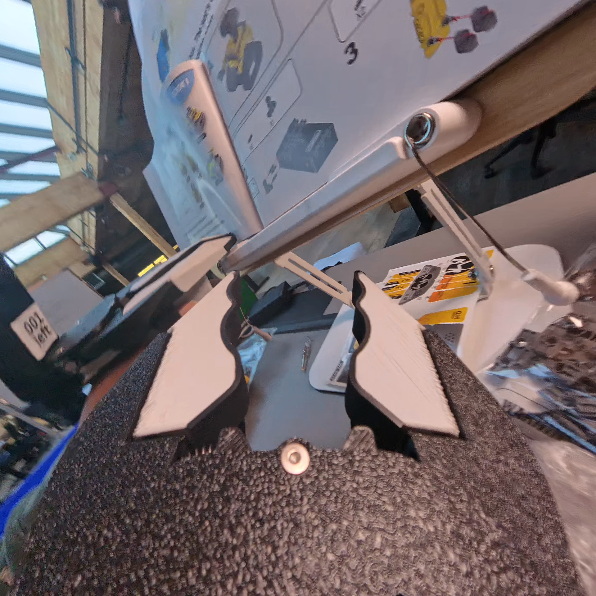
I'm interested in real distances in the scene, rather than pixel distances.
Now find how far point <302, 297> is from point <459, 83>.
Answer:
About 0.43 m.
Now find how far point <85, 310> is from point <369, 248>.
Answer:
About 2.43 m.
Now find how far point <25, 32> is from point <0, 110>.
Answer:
About 1.38 m.
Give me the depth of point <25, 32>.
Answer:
About 3.13 m.
